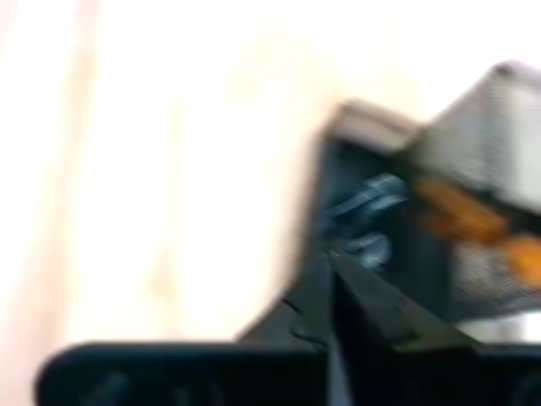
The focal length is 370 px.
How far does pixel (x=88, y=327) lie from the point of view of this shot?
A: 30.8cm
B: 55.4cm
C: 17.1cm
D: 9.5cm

C

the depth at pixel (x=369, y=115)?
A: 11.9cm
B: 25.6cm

B

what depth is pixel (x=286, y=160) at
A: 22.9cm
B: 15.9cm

A

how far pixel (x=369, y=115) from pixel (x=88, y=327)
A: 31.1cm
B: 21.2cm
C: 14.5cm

B

